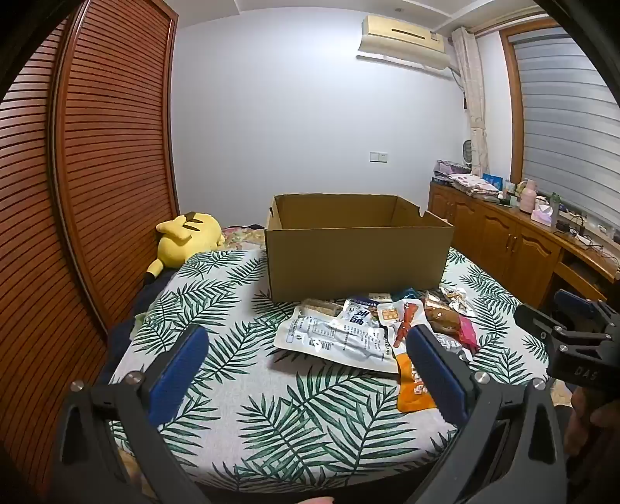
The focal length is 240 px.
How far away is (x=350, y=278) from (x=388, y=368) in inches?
6.17

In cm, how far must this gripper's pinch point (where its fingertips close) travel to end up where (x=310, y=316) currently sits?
16.5

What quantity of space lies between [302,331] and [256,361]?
2.74 inches

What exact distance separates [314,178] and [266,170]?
43.9 centimetres

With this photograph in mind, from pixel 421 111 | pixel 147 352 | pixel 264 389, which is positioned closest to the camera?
pixel 264 389

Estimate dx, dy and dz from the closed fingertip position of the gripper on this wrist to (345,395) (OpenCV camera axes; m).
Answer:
(0.040, 0.111, 0.089)

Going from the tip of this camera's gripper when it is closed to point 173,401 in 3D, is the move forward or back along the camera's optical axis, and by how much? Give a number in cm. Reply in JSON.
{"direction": "back", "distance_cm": 6.4}

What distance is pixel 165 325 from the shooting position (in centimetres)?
30.8

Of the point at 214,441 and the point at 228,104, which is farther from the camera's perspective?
the point at 228,104

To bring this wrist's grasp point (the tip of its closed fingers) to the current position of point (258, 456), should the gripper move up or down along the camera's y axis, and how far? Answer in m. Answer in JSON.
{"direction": "down", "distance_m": 0.141}

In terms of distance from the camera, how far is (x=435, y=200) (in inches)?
81.17

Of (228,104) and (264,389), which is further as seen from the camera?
(228,104)

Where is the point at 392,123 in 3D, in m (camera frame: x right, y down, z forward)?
(0.787, -1.243, 1.851)

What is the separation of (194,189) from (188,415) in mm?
2208

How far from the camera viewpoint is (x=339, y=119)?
6.009 feet

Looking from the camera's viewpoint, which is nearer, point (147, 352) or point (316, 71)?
point (147, 352)

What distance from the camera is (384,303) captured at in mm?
346

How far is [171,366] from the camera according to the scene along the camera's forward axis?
7.2 centimetres

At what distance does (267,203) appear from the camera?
2.132 meters

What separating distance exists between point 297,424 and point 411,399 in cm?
12.2

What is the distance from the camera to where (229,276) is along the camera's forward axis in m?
0.446

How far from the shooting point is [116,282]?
625 mm

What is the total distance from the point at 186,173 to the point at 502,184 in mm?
2831

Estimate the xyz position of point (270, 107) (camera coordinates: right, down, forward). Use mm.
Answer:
(-321, -1284, 1741)

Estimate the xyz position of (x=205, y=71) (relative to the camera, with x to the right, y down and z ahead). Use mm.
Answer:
(-912, -1665, 1506)

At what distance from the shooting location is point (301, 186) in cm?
208.9

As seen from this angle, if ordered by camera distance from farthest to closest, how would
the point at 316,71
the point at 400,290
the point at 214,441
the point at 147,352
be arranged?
the point at 316,71 > the point at 400,290 > the point at 147,352 > the point at 214,441
